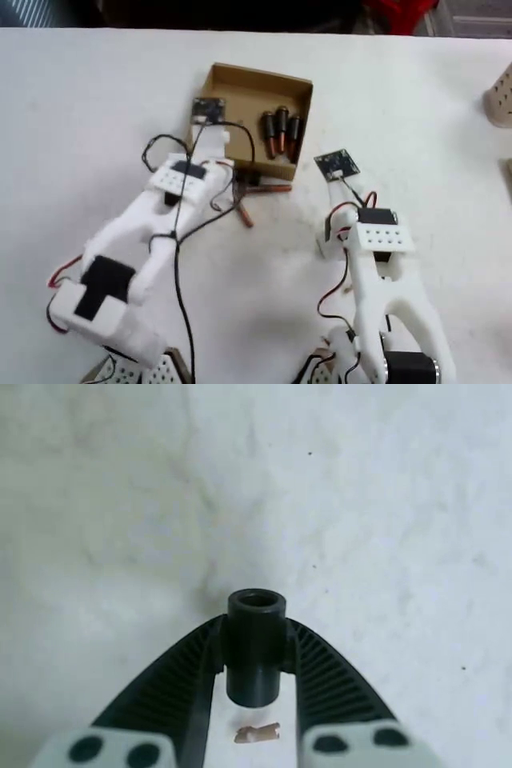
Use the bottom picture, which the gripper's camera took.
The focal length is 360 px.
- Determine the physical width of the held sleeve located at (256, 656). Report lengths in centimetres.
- 2 cm.
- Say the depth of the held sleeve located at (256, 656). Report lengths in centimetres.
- 12 cm.
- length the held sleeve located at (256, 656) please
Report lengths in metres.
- 0.04 m.
